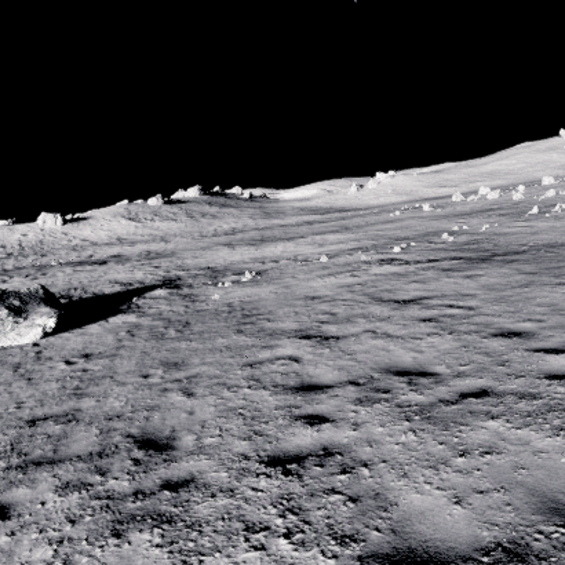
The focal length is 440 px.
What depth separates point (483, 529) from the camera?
3.48 metres

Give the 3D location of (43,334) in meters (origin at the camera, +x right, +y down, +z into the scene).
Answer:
(-8.60, 2.00, 17.20)

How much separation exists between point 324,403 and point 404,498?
104 inches

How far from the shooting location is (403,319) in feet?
33.8

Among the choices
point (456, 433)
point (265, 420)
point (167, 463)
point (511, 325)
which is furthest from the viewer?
point (511, 325)

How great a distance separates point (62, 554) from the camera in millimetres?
4559

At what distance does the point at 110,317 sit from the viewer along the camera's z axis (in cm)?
1919

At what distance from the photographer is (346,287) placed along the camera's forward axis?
1564 cm

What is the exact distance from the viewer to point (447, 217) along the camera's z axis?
36.7 meters

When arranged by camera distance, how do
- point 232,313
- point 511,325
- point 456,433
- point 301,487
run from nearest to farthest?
point 301,487 → point 456,433 → point 511,325 → point 232,313

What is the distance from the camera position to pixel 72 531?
194 inches

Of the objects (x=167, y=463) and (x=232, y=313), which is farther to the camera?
(x=232, y=313)

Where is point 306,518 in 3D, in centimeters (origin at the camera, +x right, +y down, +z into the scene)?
(25, 234, 417)

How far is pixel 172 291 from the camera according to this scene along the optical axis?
23.7m

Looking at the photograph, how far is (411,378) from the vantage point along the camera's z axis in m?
6.88

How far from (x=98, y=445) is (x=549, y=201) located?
37.4m

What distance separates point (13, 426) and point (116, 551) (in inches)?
217

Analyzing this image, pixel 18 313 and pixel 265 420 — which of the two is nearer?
pixel 265 420

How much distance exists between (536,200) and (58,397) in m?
39.4

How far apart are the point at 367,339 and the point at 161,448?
4764mm

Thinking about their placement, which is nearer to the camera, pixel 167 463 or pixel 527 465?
pixel 527 465

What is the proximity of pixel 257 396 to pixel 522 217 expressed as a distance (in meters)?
26.3

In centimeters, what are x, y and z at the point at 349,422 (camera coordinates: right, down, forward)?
(94, 196, 590)
